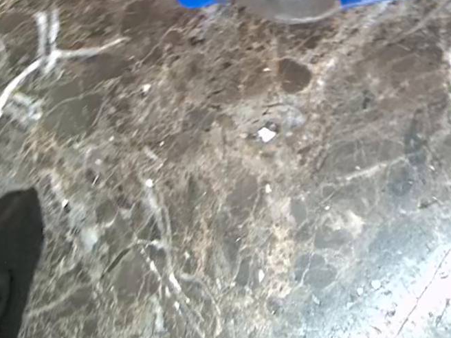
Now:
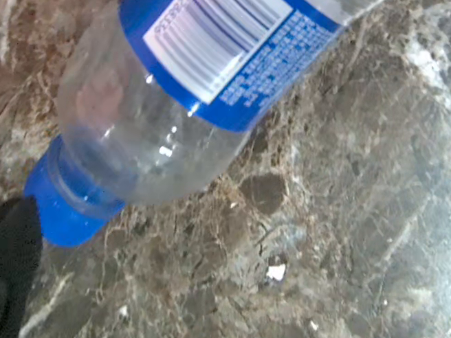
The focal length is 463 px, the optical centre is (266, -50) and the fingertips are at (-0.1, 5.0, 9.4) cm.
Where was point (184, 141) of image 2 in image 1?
out of view
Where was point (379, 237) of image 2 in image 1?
[352, 161]
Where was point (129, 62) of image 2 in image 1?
out of view
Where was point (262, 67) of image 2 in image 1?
out of view
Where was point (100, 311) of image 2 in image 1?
[130, 77]
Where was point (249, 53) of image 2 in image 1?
out of view
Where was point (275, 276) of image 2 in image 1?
[263, 136]
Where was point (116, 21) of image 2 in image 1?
out of view
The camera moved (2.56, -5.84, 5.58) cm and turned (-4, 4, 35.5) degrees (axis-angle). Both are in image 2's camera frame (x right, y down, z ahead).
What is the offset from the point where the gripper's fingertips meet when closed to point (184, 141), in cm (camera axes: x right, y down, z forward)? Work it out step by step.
In image 1: out of view, so can't triangulate
Estimated depth ≈ 12.6 cm
Right of the camera ≈ -2.2 cm
Down from the camera ≈ 4.8 cm
From the fingertips = (right, down, depth) - fingertips = (-2.2, 4.8, 12.6) - (-0.1, 5.0, 9.4) = (-2.1, -0.2, 3.2) cm
Between the fingers? no
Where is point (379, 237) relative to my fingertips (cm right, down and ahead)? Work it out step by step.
In image 1: (352, 161)
Lens distortion: small
With the camera's turn undone = (352, 161) rotated by (4, -4, -35.5) degrees = (411, 47)
Disparity in y = 47 - 237 = -190 px
Pixels from centre = 47 - (-50) = 97 px
Depth = (focal length · move down - pixels from centre · move ahead) / disparity = (463 · (-5.84) - 97 · 5.58) / (-190) = (-2703.92 - 541.26) / (-190) = -3245.18 / (-190) = 17.1 cm
Right of the camera ≈ 4.2 cm
Down from the camera ≈ 9.9 cm
From the fingertips = (right, down, depth) - fingertips = (4.2, 9.9, 17.1) - (-0.1, 5.0, 9.4) = (4.3, 4.9, 7.7) cm
Between the fingers? no
